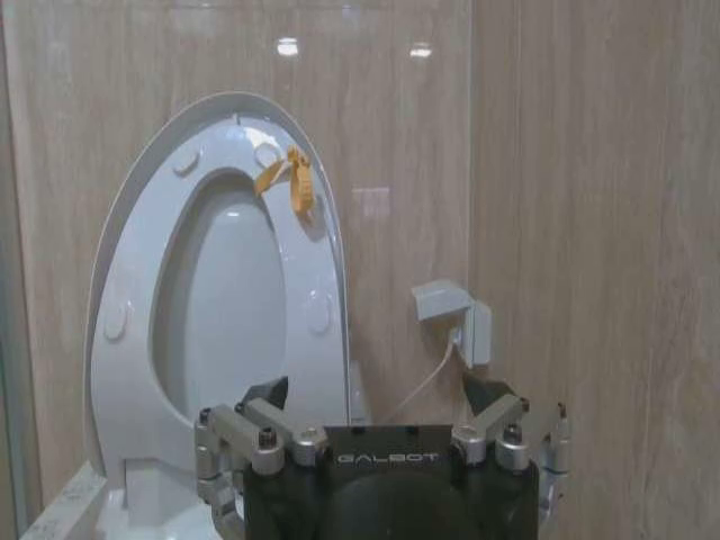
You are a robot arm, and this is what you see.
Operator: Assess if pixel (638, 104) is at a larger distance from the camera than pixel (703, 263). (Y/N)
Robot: Y
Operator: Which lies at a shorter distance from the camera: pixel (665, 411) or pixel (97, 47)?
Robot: pixel (665, 411)
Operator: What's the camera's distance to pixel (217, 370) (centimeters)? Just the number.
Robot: 59.6
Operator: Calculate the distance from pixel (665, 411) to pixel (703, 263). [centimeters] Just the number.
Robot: 11.0
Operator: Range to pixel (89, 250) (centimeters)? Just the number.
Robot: 86.2
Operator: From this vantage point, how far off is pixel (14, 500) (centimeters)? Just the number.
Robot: 87.1
